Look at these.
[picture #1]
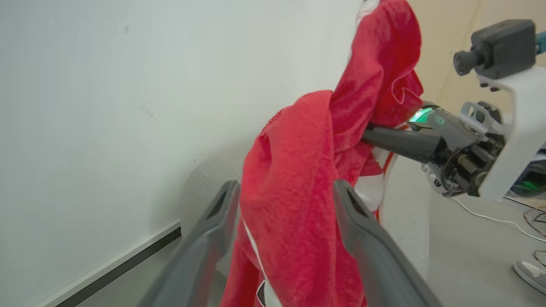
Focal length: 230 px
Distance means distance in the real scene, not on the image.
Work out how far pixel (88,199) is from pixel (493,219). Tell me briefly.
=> roughly 157.9 centimeters
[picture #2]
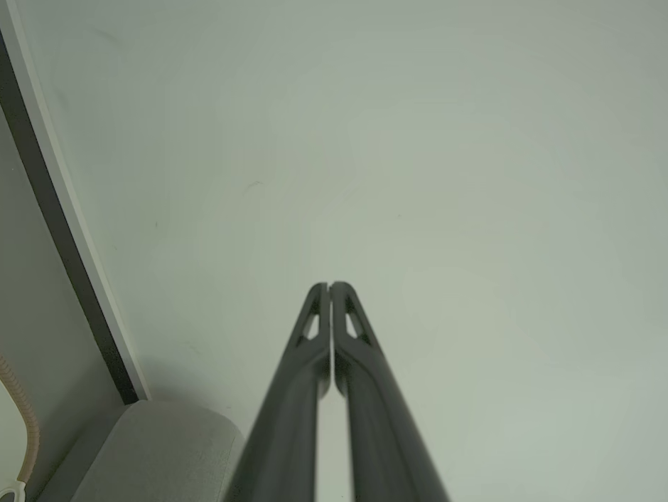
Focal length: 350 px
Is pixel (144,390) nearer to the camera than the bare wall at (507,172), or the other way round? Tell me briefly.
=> the bare wall at (507,172)
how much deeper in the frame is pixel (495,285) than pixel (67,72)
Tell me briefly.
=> The gap is 16.5 centimeters.
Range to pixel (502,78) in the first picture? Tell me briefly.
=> It's roughly 14.9 centimeters from the lens.
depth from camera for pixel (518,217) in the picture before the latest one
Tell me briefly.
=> Somewhere near 104.0 centimeters.
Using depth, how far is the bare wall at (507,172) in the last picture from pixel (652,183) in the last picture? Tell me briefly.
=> roughly 23.7 centimeters
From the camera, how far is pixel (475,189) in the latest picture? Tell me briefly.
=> Looks like 56.9 centimeters.
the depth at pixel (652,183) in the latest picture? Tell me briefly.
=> 55.5 centimeters.
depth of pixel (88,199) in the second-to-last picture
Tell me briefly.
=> I'd say 49.2 centimeters.
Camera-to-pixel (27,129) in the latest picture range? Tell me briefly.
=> I'd estimate 51.5 centimeters.
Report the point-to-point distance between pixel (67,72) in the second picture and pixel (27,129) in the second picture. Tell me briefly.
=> It comes to 11.7 centimeters.
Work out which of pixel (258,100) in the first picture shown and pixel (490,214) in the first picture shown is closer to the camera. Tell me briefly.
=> pixel (258,100) in the first picture shown
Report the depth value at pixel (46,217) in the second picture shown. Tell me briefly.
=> Somewhere near 58.6 centimeters.
